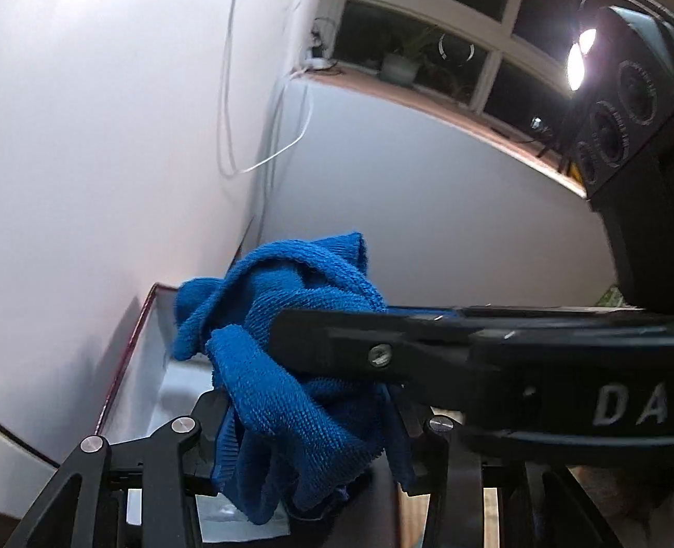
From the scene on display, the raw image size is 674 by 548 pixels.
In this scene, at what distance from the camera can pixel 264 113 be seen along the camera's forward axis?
0.48 m

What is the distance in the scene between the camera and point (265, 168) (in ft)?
2.04

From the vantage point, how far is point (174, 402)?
247mm

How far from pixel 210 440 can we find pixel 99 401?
0.15 metres

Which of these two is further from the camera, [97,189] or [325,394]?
[97,189]

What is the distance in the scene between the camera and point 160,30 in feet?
0.41

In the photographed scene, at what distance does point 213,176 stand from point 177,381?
8.66 inches

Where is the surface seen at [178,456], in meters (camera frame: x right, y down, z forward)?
(-0.037, 0.043, 0.060)

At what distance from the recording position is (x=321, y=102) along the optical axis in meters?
0.54

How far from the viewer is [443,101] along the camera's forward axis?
3.254ft

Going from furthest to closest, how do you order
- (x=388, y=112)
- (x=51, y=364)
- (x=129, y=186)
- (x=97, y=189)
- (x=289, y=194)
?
(x=289, y=194) > (x=388, y=112) > (x=129, y=186) > (x=97, y=189) > (x=51, y=364)

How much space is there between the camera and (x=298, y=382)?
0.09 meters

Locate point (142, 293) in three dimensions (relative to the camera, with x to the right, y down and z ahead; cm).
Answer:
(-14.8, 1.5, 21.2)

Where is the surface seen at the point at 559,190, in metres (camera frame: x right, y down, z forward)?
(0.533, -0.200, 0.612)

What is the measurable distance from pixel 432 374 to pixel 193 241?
0.31 m

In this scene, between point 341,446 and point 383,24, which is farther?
point 383,24

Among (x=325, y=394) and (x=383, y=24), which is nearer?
(x=325, y=394)

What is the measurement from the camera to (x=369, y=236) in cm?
73.1

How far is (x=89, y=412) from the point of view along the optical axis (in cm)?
14.1

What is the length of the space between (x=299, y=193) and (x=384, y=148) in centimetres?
20.3

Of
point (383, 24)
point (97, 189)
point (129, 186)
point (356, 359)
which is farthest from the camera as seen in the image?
point (383, 24)

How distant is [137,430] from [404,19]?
4.606ft

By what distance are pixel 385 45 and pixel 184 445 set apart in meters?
1.36
